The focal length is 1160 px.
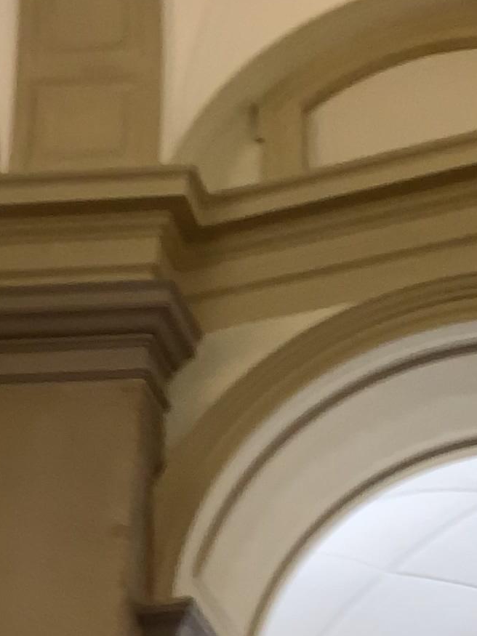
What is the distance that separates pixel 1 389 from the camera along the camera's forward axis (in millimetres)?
3513

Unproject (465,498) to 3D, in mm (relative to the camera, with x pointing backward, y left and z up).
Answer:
(-4612, -915, -728)

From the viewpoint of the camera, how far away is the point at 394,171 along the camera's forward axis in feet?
12.6

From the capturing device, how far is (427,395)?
3699 millimetres

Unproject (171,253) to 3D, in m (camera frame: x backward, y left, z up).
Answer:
(-3.96, 0.23, 0.21)

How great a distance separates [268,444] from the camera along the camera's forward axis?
3574 mm

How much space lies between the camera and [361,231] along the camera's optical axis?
382 cm

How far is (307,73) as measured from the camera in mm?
4510

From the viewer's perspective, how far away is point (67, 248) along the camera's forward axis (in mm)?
3887

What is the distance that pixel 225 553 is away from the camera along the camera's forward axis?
356 cm

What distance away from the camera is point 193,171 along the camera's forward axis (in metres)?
4.20
